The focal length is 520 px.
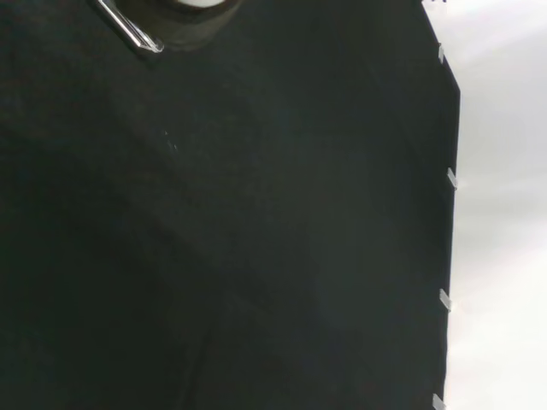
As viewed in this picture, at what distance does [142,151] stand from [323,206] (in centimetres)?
25.2

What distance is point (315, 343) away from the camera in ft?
1.713

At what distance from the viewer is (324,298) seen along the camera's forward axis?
54.9 centimetres

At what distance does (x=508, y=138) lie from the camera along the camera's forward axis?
3.189 feet

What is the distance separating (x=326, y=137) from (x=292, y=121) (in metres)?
0.069

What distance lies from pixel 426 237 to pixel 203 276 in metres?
0.506

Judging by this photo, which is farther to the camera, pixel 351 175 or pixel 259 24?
pixel 351 175

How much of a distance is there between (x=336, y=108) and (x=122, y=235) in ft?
1.193

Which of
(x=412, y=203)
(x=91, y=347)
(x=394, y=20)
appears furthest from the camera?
(x=394, y=20)

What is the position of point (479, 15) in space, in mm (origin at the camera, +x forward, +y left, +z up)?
(1136, -437, 411)

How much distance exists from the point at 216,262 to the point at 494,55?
35.46 inches

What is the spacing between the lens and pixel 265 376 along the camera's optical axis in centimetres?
45.1

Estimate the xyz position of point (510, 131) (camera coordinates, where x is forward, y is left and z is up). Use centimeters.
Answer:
(97.8, -43.5, 13.7)

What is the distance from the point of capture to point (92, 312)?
0.325 m

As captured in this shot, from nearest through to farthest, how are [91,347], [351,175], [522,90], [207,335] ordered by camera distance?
[91,347], [207,335], [351,175], [522,90]

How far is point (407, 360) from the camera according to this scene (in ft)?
2.264

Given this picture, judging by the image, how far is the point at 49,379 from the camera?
29.6 centimetres

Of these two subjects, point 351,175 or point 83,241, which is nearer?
point 83,241

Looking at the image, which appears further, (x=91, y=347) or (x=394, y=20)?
(x=394, y=20)

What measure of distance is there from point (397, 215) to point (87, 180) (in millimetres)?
503

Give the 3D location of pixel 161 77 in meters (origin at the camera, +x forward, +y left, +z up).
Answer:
(0.404, 0.088, 0.099)

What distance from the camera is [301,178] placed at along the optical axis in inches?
21.61

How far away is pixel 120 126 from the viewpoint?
1.195 ft
